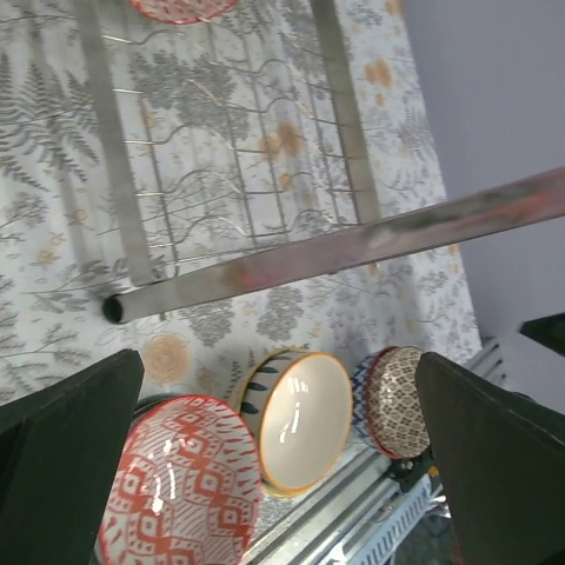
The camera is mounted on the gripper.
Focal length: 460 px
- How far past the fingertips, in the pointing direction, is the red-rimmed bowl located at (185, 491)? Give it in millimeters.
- about 13 millimeters
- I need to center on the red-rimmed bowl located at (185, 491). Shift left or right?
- left
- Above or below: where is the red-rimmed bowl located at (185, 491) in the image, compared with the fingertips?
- below
